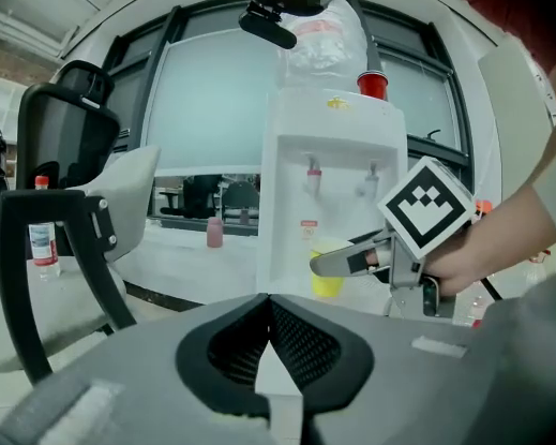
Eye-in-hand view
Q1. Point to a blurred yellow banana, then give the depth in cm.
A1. Can't see any blurred yellow banana

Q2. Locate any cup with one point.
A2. (327, 287)

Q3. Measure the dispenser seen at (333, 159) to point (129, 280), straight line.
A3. 117.5 cm

